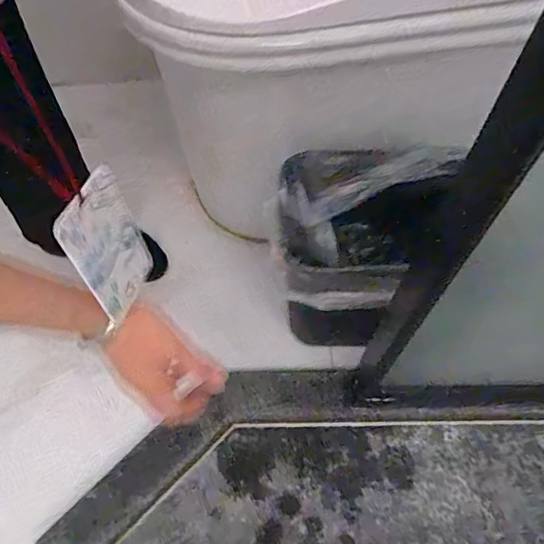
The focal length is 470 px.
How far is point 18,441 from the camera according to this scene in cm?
64.7

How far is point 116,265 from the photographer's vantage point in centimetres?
35.0

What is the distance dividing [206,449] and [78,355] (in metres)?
0.252

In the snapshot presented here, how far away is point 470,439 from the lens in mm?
630

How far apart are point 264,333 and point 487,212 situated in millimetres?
531

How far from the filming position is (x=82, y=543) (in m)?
0.516

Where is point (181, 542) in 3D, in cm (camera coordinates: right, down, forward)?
(-11.3, 33.7, 56.0)

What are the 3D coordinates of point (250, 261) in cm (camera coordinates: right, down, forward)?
(-3.9, -1.6, 81.3)

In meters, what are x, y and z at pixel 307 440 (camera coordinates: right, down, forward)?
(0.046, 0.226, 0.624)

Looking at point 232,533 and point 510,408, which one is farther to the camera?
point 510,408

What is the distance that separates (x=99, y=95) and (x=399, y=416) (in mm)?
659

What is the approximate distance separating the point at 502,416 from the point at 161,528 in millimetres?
464

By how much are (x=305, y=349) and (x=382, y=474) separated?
0.760ft

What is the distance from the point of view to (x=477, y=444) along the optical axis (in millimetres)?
627

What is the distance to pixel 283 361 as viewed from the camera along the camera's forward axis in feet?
2.536

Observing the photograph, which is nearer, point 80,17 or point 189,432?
point 189,432

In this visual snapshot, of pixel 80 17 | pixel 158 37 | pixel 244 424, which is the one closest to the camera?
pixel 158 37

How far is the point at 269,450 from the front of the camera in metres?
0.618

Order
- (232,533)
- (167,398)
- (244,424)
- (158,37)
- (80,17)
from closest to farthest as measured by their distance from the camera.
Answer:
(167,398) → (158,37) → (232,533) → (244,424) → (80,17)

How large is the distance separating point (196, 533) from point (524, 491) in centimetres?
41.3

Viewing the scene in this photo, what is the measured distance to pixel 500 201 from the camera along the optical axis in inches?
11.09

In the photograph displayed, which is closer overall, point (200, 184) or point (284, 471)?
point (284, 471)

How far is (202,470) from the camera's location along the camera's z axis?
0.601m
